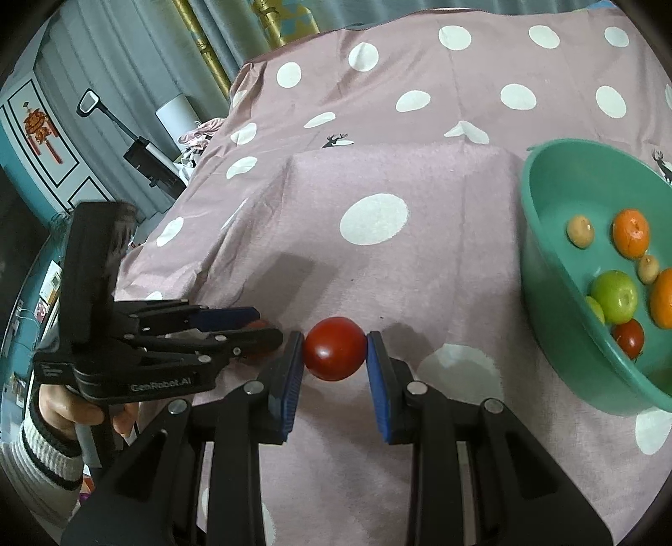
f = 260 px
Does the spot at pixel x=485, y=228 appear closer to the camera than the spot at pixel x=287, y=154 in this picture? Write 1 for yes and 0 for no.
1
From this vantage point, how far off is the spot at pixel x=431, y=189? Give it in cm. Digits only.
24
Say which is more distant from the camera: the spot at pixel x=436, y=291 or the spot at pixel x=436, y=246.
spot at pixel x=436, y=246
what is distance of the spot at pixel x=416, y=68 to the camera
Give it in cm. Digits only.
37
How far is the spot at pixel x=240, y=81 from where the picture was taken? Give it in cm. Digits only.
51
